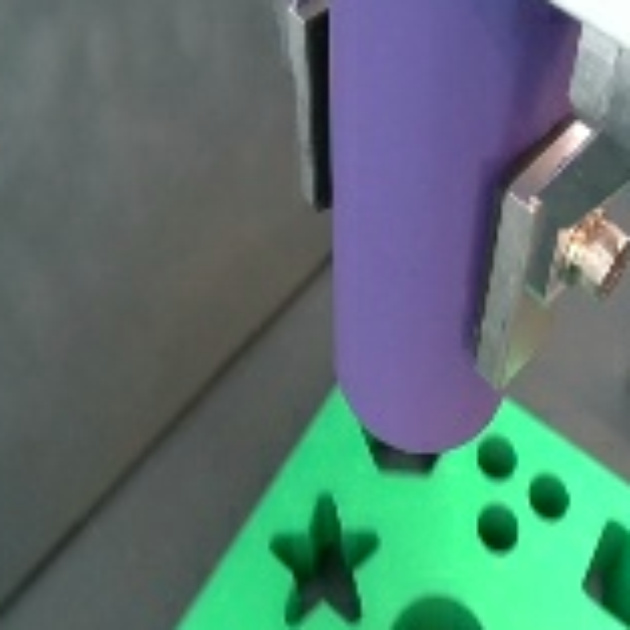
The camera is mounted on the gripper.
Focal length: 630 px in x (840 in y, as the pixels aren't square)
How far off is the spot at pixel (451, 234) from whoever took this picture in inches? 5.1 inches
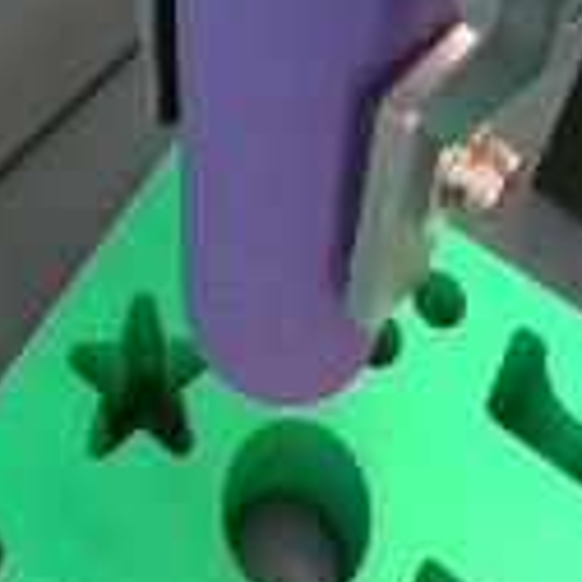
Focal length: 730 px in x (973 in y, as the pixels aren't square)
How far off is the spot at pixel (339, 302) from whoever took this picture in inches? 6.2 inches
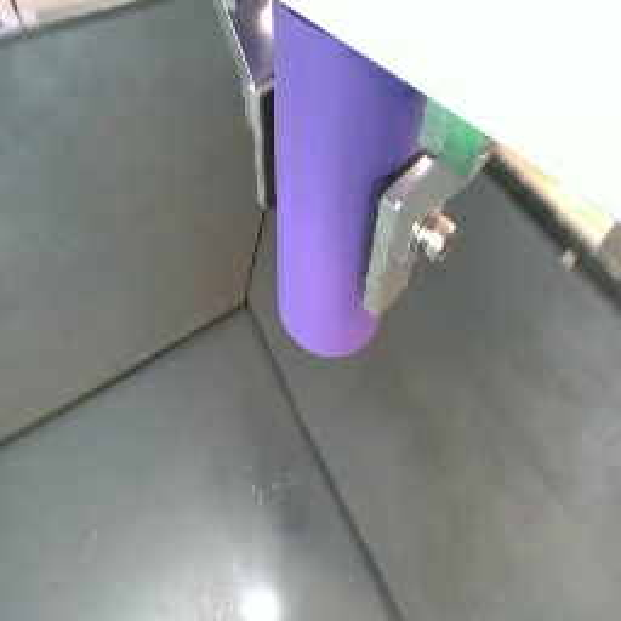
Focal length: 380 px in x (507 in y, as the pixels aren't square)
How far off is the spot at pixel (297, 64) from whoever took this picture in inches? 4.1 inches
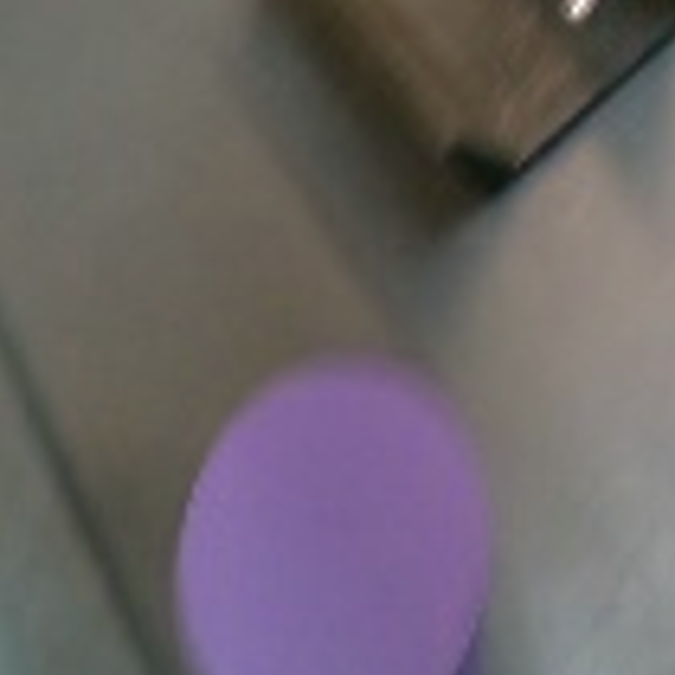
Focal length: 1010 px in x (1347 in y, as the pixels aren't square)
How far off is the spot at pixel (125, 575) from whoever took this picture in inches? 11.0 inches
